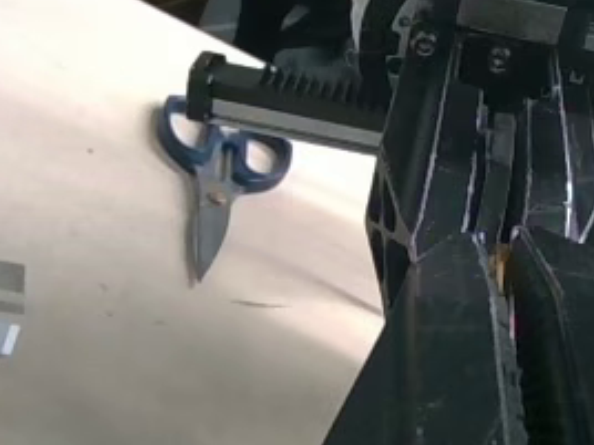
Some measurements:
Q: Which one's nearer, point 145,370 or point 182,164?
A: point 145,370
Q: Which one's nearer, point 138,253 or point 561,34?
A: point 561,34
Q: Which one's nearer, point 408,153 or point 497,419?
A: point 497,419
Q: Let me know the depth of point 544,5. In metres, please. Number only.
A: 0.131
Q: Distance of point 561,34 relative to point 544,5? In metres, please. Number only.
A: 0.006
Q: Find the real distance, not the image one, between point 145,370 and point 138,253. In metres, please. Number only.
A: 0.069
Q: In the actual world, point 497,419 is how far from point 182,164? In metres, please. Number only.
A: 0.389
